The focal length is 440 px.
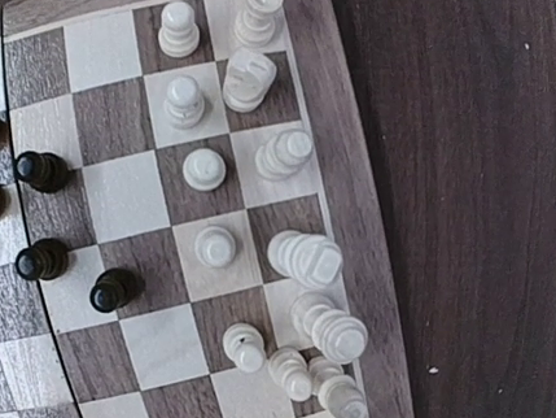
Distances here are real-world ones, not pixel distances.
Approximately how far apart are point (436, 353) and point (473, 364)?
0.090ft

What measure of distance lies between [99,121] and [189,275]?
7.1 centimetres

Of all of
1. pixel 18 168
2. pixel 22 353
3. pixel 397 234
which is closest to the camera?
pixel 18 168

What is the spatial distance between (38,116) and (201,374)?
0.404 ft

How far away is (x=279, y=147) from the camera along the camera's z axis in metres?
0.140

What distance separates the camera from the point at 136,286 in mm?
163

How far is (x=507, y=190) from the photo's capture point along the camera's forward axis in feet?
0.732

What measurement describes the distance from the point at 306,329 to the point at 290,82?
0.098m

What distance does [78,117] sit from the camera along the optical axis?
0.524 feet

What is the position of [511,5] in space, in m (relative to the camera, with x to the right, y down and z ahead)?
(0.144, -0.129, 0.228)

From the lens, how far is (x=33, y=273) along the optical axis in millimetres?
131

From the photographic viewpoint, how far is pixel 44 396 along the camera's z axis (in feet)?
0.505

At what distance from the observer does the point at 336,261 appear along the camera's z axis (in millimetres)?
122

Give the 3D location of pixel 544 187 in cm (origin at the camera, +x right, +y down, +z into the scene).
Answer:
(15.8, -1.5, 22.9)

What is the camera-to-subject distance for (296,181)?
176 mm

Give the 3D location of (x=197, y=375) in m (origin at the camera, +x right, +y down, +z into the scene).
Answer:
(-0.033, 0.067, 0.166)

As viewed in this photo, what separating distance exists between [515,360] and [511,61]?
177 millimetres

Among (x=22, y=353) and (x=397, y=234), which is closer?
(x=22, y=353)

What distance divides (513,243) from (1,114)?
0.262m

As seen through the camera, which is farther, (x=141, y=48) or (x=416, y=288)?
(x=416, y=288)

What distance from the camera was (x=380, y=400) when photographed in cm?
18.1

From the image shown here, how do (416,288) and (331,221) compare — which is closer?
(331,221)

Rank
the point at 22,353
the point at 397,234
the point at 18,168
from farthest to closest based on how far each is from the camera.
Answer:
the point at 397,234
the point at 22,353
the point at 18,168
